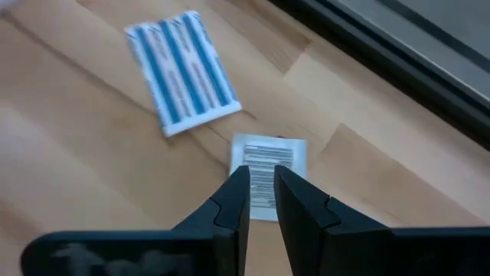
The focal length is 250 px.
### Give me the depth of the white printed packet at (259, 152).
~17.5 cm

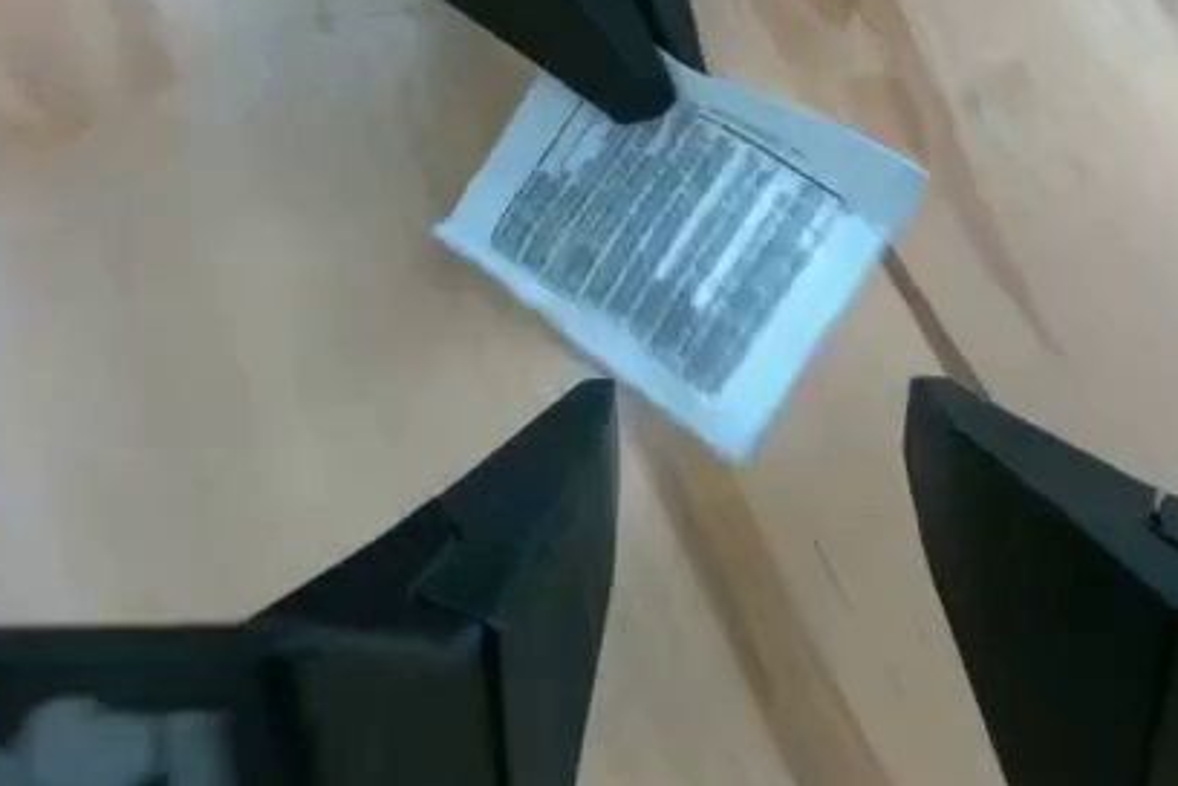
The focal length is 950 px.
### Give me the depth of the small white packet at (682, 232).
~13.8 cm

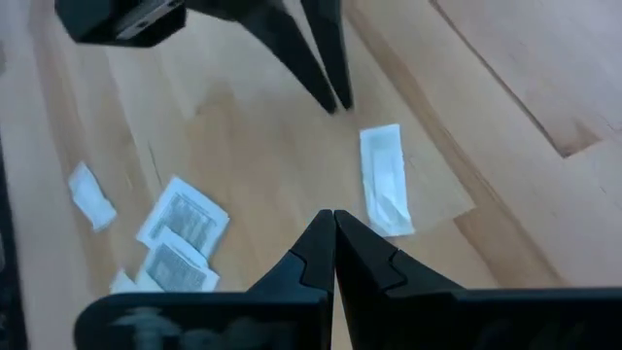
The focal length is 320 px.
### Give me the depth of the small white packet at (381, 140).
~17.7 cm

